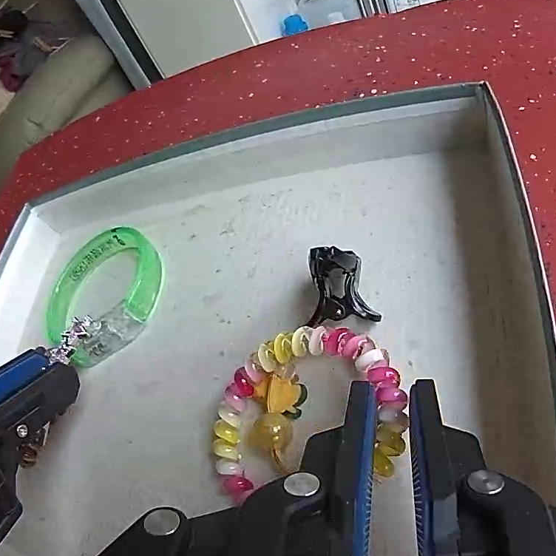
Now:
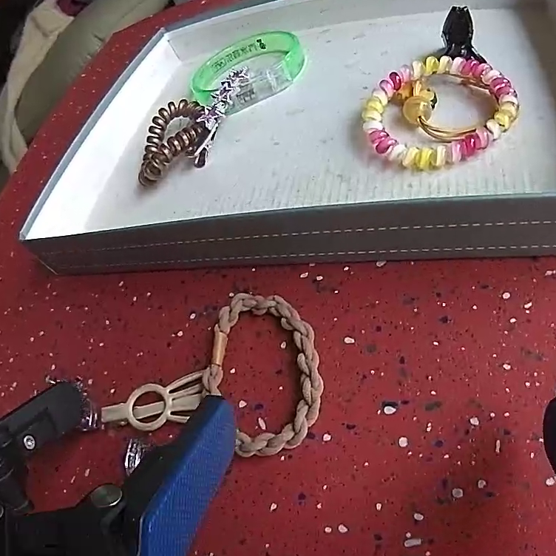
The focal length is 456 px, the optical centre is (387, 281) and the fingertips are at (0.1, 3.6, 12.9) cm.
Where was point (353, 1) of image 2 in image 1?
[223, 164]
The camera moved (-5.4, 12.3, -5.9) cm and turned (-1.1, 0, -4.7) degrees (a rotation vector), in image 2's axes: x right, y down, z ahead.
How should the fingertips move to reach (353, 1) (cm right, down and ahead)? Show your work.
Same point in image 1: (223, 164)
Lens distortion: too large to triangulate
Depth ≈ 26.6 cm
Right of the camera ≈ -2.3 cm
Down from the camera ≈ -19.0 cm
Offset = (right, down, depth) − fingertips = (-2.3, -19.0, 26.6) − (0.1, 3.6, 12.9) = (-2.4, -22.6, 13.7) cm
Would closing now pinch that exact spot? no
